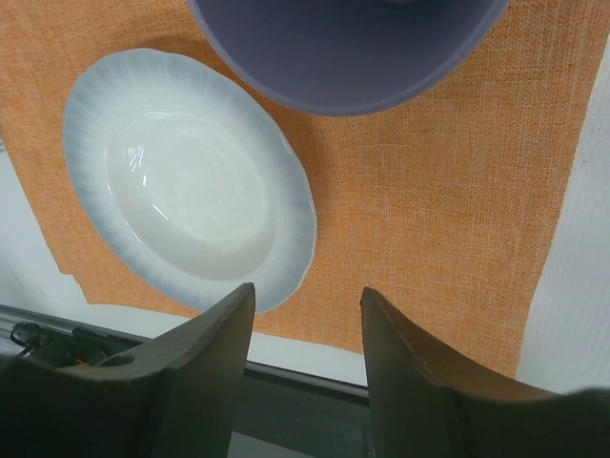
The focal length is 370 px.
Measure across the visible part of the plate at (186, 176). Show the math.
Real span ≈ 20.1 cm
Opposite edges: (82, 75), (296, 289)
Span in the image = √((296 − 82)² + (289 − 75)²) = 303 px
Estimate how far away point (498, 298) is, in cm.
25.4
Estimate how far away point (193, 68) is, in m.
0.211
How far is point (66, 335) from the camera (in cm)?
54.9
